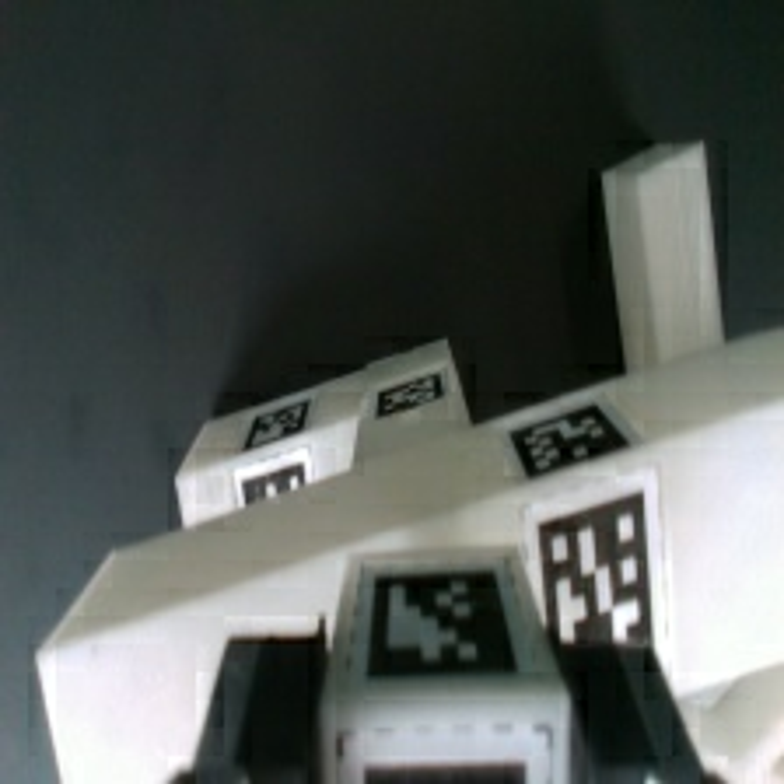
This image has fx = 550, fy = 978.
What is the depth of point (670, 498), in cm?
10.0
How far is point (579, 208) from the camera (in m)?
0.189
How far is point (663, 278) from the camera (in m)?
0.160
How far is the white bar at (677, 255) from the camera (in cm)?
16.1
